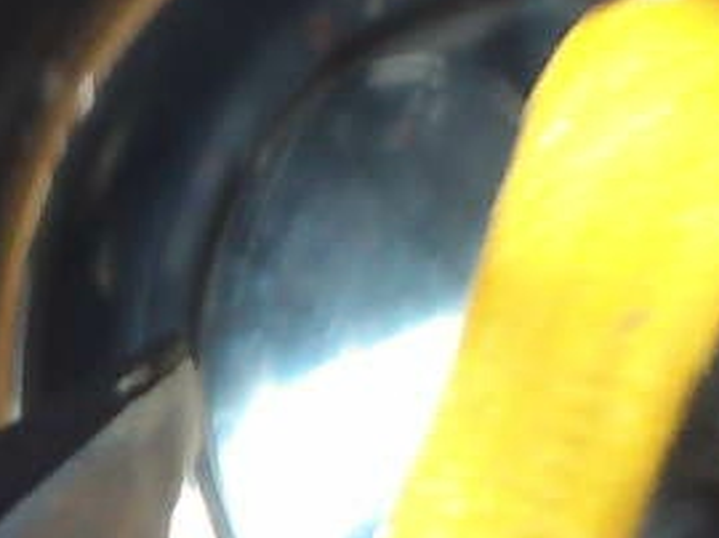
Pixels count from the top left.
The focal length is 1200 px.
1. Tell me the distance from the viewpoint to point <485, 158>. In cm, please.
That's 20 cm.
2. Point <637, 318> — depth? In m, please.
0.15 m.
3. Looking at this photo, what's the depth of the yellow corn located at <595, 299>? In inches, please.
The depth is 6 in.
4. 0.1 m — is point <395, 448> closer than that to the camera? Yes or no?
No
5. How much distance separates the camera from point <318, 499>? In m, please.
The camera is 0.21 m from point <318, 499>.
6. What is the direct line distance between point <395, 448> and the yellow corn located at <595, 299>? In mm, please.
It comes to 59 mm.
